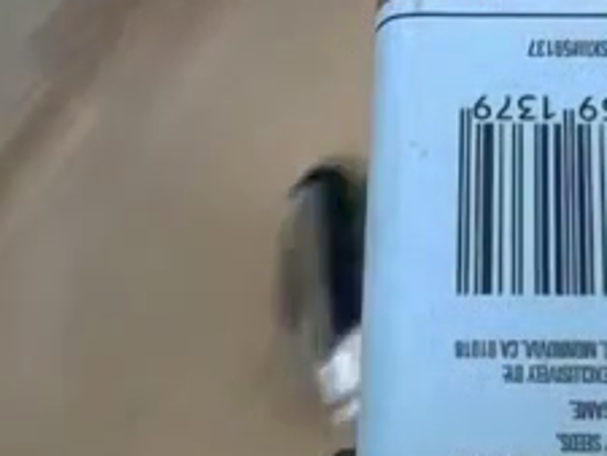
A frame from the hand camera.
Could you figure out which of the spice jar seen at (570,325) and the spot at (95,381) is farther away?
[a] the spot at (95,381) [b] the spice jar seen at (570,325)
a
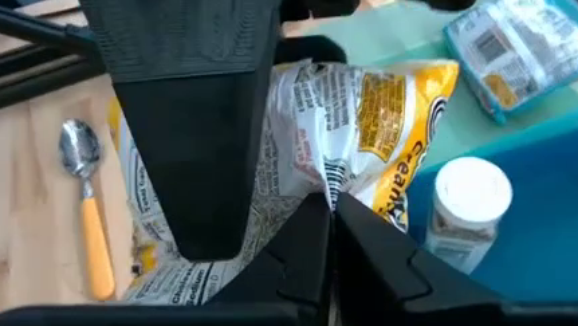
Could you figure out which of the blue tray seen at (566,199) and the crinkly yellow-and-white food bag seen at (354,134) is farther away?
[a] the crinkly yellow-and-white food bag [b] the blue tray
b
